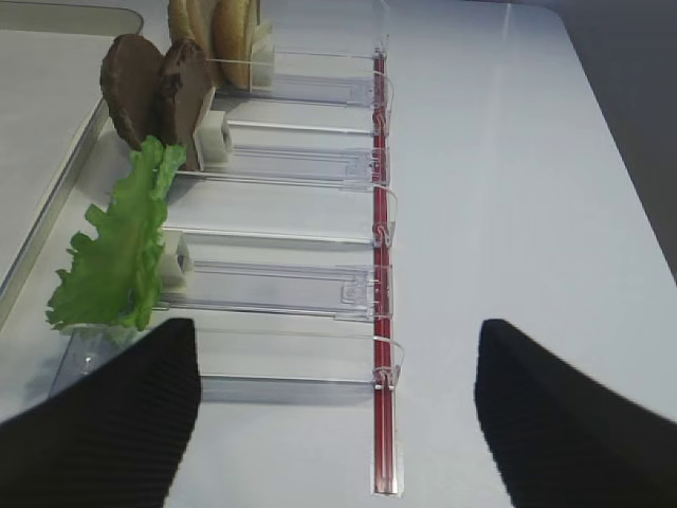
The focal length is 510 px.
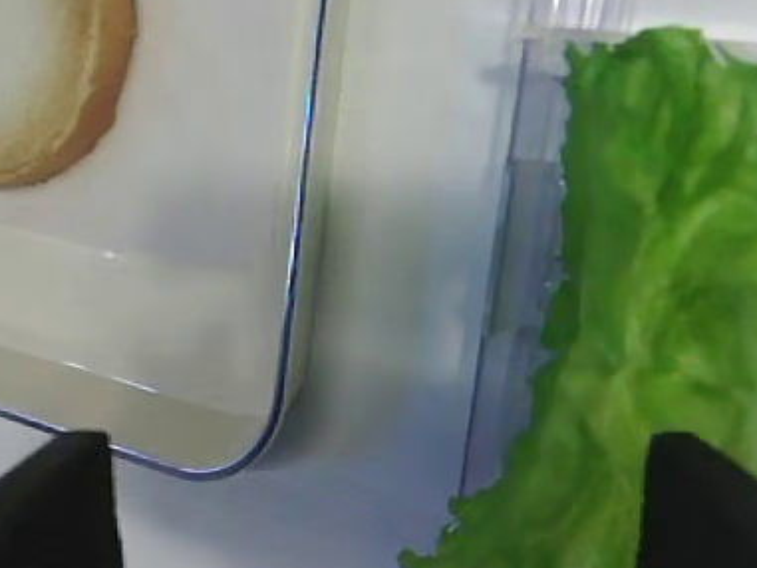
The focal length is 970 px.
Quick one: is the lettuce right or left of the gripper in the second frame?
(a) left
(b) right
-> b
